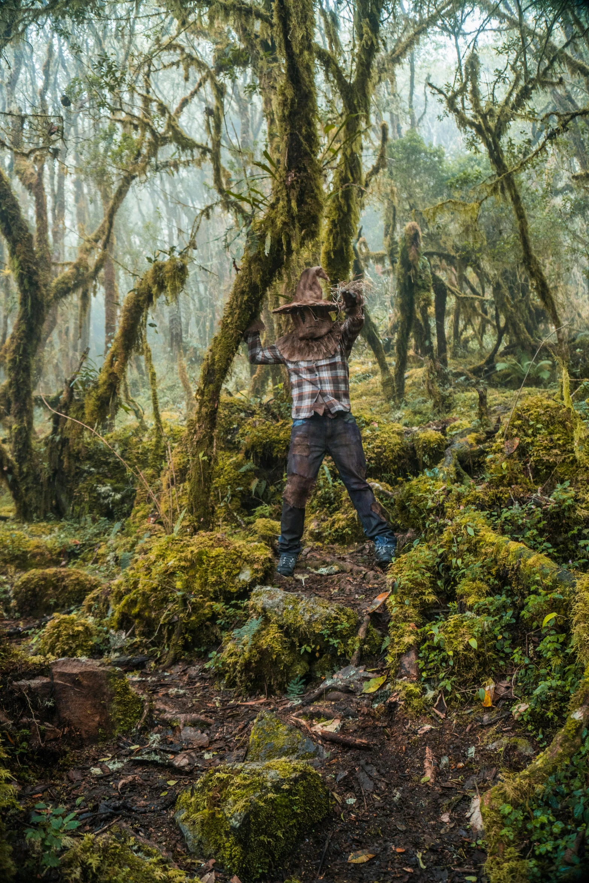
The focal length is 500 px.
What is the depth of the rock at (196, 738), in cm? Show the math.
Edge pixels: (180, 737), (208, 737)
Physical span ≈ 16.5 cm
Span in the image = 208 − 180 = 28 px
Depth = focal length × physical span / span in the image = 500 × 16.5 / 28 = 294.6 cm
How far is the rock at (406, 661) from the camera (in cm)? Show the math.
Edge pixels: (414, 646), (410, 681)
Physical span ≈ 21.3 cm
Span in the image = √((414 − 410)² + (681 − 646)²) = 35 px
Depth = focal length × physical span / span in the image = 500 × 21.3 / 35 = 304.3 cm
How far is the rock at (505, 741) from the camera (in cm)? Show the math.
Edge pixels: (485, 746), (534, 753)
Physical span ≈ 23.1 cm
Span in the image = √((534 − 485)² + (753 − 746)²) = 49 px
Depth = focal length × physical span / span in the image = 500 × 23.1 / 49 = 235.7 cm
